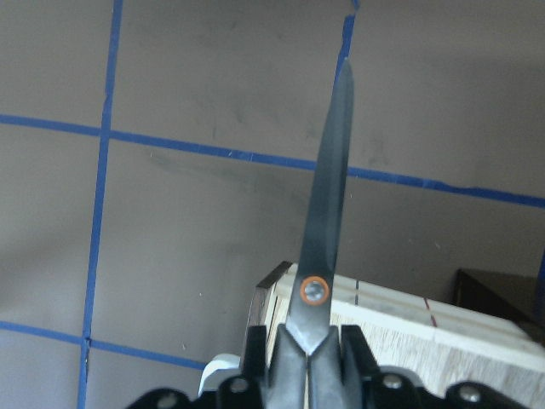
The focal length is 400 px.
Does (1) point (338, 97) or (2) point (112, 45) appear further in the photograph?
(2) point (112, 45)

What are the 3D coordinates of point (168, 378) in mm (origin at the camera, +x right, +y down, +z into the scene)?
(-121, 198, 452)

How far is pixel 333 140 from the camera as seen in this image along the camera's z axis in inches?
5.50

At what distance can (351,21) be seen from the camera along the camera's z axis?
0.391m

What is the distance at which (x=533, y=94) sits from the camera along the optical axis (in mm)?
384

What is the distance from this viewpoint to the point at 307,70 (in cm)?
40.0

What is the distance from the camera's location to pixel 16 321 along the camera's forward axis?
1.512ft

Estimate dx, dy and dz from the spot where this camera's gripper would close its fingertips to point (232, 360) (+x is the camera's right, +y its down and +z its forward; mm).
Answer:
(-46, 68, 161)

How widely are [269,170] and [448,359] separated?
236mm

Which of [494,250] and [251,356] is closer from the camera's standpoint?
[251,356]

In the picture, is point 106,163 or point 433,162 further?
point 106,163

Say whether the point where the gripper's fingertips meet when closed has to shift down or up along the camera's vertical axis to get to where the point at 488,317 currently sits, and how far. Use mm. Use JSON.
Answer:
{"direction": "down", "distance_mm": 27}

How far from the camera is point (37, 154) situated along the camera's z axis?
1.428 ft

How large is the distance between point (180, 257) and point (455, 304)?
0.295 m

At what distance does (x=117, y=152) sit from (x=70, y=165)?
56mm

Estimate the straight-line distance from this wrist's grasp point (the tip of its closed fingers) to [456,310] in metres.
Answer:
0.189

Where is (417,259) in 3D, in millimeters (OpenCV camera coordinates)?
(150, 56, 412)

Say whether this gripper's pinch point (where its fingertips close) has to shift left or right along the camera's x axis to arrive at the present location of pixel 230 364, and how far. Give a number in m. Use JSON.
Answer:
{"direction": "left", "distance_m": 0.046}

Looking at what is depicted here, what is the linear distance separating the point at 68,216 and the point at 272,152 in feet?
0.783

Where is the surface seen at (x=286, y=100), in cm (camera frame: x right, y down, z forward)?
(1.3, -10.8, 40.5)

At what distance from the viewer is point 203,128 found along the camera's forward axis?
41.6cm

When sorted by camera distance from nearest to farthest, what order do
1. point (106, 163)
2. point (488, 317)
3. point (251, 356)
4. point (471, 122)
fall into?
1. point (251, 356)
2. point (488, 317)
3. point (471, 122)
4. point (106, 163)

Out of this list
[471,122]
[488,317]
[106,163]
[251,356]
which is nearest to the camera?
[251,356]

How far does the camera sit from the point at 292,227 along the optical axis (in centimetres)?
42.0

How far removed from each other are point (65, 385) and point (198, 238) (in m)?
0.245

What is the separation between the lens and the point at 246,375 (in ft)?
0.390

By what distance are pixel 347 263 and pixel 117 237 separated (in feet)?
0.830
